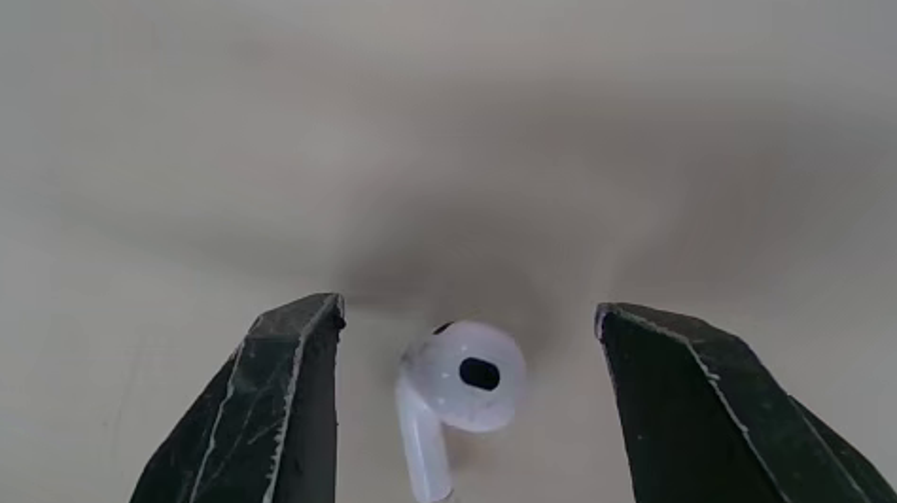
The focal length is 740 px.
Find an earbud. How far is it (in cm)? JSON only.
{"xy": [464, 375], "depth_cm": 10.3}
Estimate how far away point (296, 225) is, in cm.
11.0
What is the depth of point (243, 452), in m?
0.066
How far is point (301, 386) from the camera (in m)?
0.076
